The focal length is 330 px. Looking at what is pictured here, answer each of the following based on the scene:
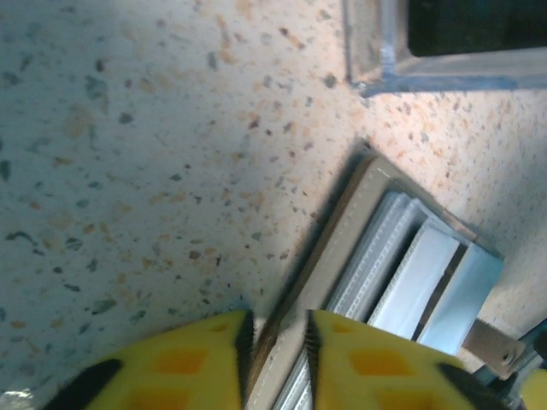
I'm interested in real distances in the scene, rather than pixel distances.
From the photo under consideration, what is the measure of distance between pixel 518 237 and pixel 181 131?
241mm

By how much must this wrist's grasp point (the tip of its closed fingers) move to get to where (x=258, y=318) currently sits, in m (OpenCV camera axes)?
(-0.006, -0.002, 0.002)

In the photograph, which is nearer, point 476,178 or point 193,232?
point 193,232

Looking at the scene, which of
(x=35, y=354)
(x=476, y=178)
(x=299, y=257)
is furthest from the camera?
(x=476, y=178)

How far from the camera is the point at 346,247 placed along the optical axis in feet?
0.320

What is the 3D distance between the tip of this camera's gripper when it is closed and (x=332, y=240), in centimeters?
2.9

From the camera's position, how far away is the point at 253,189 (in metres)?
0.078

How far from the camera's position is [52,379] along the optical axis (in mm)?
66

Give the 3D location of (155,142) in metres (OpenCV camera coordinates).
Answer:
(-0.022, -0.011, 0.061)

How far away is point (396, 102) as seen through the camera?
97mm

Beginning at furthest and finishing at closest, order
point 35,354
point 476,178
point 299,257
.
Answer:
point 476,178 > point 299,257 > point 35,354

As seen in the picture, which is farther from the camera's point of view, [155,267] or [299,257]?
[299,257]

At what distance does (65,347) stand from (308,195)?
0.064 meters

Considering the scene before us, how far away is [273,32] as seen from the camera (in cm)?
6.7

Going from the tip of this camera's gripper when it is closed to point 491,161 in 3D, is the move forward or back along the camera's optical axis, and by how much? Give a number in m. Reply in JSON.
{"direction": "forward", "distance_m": 0.057}

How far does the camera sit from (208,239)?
75 mm

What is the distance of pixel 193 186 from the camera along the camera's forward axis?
0.225 feet

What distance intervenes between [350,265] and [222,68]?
6.6 centimetres

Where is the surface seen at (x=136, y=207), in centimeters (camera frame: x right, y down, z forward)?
(-2.6, 0.1, 6.3)

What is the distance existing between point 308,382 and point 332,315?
0.120ft

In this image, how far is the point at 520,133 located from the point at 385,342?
145mm

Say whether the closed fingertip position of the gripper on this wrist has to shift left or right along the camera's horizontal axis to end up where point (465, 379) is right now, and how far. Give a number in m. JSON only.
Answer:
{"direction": "right", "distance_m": 0.032}

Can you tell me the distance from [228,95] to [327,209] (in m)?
0.045

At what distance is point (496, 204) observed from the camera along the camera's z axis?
17.3cm

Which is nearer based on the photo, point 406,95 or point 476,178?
point 406,95

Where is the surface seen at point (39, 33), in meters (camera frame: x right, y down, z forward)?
(-0.033, -0.024, 0.046)

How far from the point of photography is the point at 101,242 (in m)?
0.062
